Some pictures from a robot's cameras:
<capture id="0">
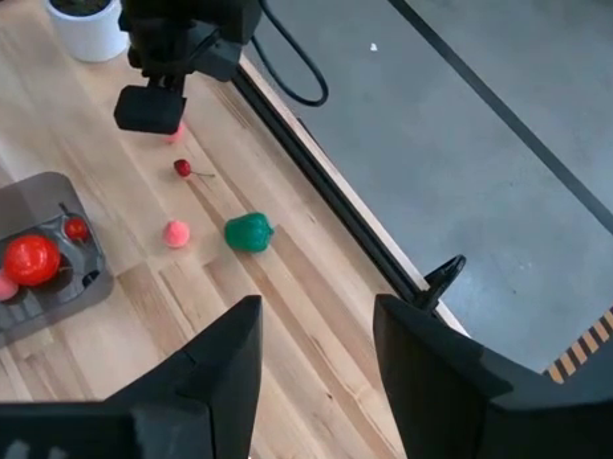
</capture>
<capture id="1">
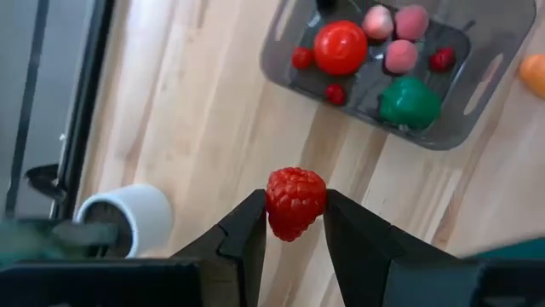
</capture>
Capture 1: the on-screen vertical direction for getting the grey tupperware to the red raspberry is down
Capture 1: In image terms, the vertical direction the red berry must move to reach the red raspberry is down.
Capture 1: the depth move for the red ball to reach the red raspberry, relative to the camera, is closer
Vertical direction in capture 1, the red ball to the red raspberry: down.
